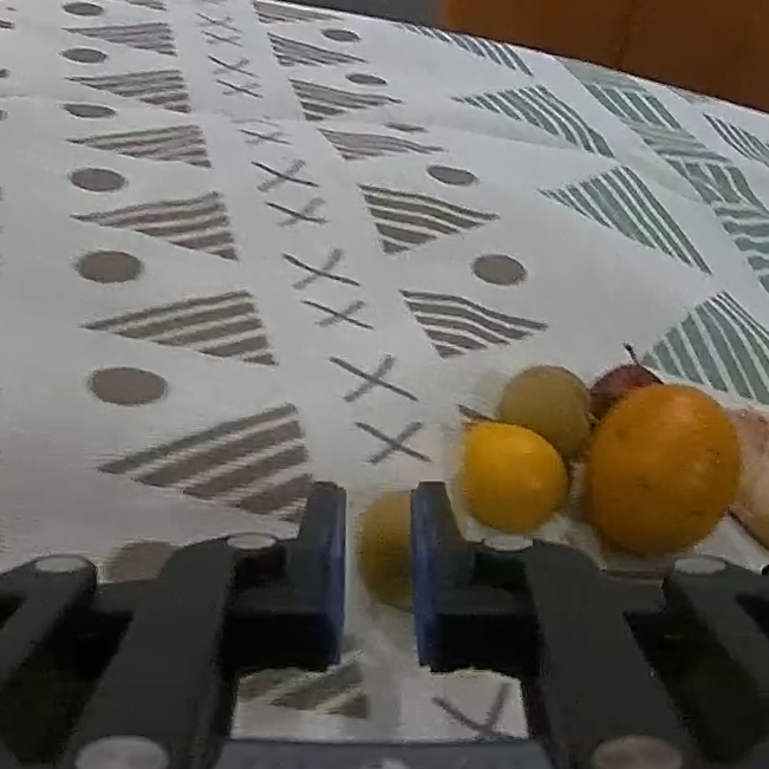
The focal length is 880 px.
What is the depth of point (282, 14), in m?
0.42
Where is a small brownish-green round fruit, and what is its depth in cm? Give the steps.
Location: (380, 532)
Endpoints: (382, 495), (384, 602)
Size in pixels = √((384 − 382)² + (602 − 495)²) = 107 px
Real size ≈ 2.4 cm
Depth = focal length × real size / size in pixels = 880 × 2.4 / 107 = 19.7 cm
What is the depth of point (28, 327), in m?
0.21
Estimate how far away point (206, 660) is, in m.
0.07
